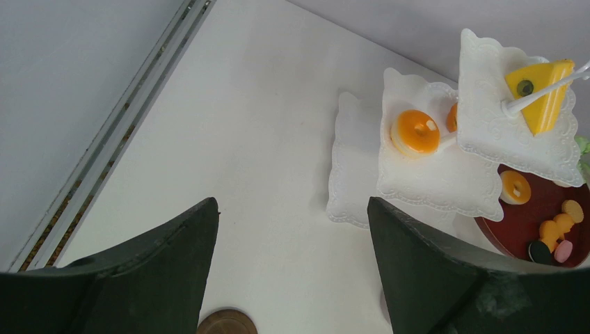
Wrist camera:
Question: Sweeping a sheet leftward across the whole view, which ends up covered first: the yellow pastry at (x=529, y=79) or the orange pastry at (x=415, y=132)?
Options: the orange pastry | the yellow pastry
Answer: the yellow pastry

Question: With a gradient filter shading the upper part of the frame, which of the yellow pastry at (x=529, y=79) or the donut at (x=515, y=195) receives heavier shading?
Options: the yellow pastry | the donut
Answer: the yellow pastry

Question: If the orange pastry at (x=415, y=132) and the yellow pastry at (x=529, y=79) traded places, would the orange pastry at (x=415, y=132) end up to the right or left of the yellow pastry at (x=529, y=79)?
Options: right | left
Answer: right

